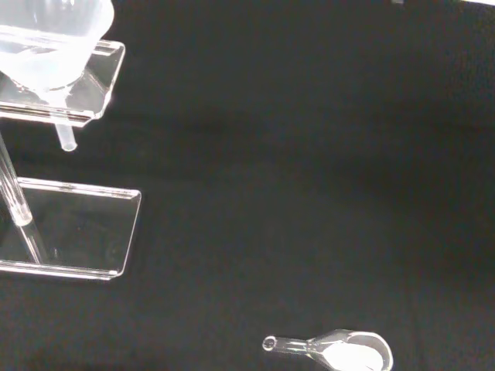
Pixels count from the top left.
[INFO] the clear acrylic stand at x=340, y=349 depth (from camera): 16 inches.
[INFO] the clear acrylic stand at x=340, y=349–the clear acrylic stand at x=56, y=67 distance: 12 inches.
